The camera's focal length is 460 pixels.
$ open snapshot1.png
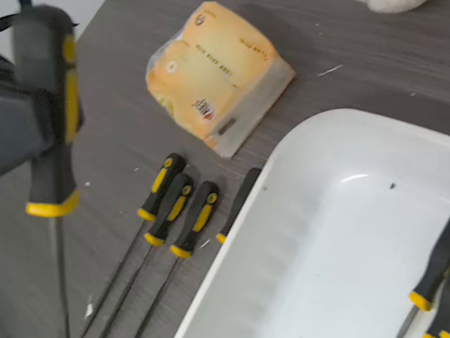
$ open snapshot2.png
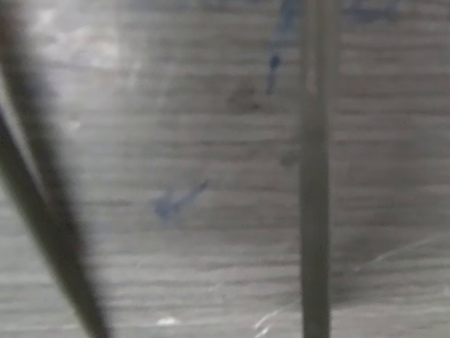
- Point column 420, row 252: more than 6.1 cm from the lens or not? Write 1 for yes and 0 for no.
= 1
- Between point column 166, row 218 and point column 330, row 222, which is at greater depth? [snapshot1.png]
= point column 166, row 218
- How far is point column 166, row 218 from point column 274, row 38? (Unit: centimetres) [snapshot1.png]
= 18.9
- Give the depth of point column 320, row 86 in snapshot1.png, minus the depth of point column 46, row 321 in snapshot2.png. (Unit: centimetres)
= 27.5
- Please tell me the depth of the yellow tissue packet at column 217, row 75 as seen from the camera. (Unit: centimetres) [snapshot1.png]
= 40.9
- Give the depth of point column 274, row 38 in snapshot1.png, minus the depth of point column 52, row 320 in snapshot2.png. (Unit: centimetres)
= 33.6
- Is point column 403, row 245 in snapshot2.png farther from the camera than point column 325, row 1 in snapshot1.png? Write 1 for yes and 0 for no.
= 0
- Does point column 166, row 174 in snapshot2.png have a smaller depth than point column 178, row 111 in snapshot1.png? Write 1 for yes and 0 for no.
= 1
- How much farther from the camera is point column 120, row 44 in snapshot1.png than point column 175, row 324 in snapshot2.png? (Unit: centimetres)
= 52.1
